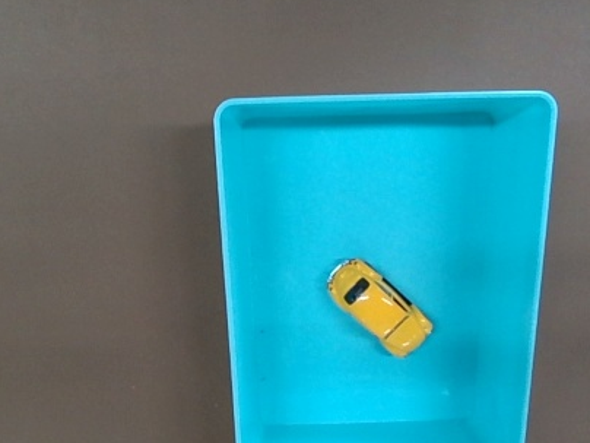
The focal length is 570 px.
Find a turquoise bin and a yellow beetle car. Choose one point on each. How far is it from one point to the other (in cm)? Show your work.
Turquoise bin: at (422, 184), depth ~ 50.5 cm
Yellow beetle car: at (358, 287), depth ~ 49.9 cm
Gap across the image ~ 10.8 cm
Depth gap = 50.5 - 49.9 = 0.6 cm
Straight-line distance = sqrt(gap across the image**2 + depth gap**2) = sqrt(10.8**2 + 0.6**2) = 10.8 cm
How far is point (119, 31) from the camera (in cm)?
46.5
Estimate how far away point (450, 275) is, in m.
0.529
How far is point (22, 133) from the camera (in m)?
0.486
